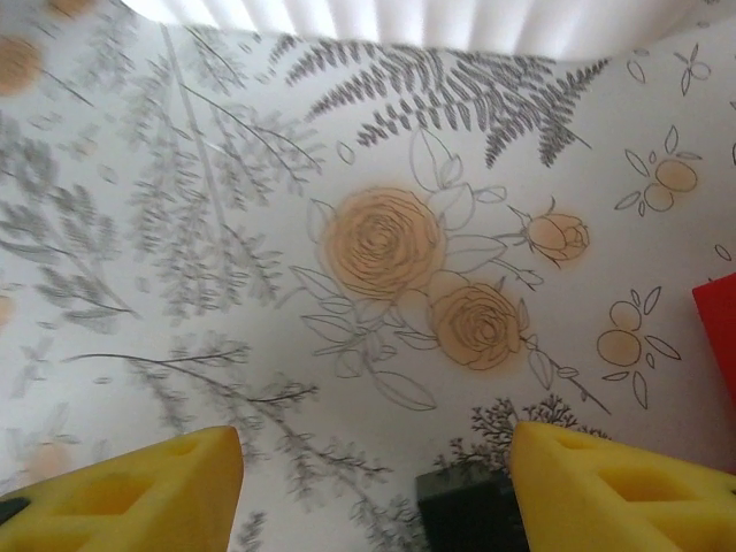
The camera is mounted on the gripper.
<question>Where would you grab the red lego at x=719, y=334, its right or left side, to pull it out toward the nearest side edge of the image?</question>
<answer>right</answer>
<question>Does the red lego at x=719, y=334 appear somewhere other than left of the photo's centre?</question>
<answer>yes</answer>
